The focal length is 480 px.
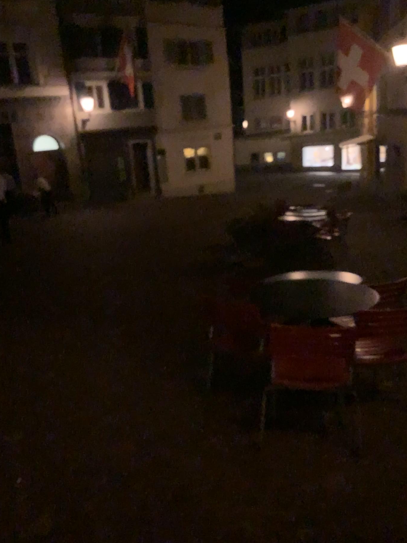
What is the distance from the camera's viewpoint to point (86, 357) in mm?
4122

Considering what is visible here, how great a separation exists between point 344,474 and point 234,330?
104 cm

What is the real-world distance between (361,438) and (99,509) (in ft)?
4.91

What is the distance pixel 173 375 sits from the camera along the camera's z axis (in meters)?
3.76

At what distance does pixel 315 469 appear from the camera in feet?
8.28

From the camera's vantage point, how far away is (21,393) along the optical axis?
3498 mm

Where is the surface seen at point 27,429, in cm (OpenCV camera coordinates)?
(-109, 98, 301)

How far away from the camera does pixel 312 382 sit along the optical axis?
2.78 meters

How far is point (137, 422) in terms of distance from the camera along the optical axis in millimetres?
3059

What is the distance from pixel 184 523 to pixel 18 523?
0.76 m

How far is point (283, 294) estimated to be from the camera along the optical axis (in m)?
3.08

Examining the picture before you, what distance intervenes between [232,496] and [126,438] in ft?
2.65

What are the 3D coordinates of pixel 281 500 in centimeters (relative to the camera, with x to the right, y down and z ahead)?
(37, 108, 229)

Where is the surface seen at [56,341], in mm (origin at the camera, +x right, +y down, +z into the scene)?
(-1360, 654, 4499)

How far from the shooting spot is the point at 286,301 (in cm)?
306

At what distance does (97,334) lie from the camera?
15.2 feet

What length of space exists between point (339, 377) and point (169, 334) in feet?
7.24

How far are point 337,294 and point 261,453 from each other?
1040 millimetres
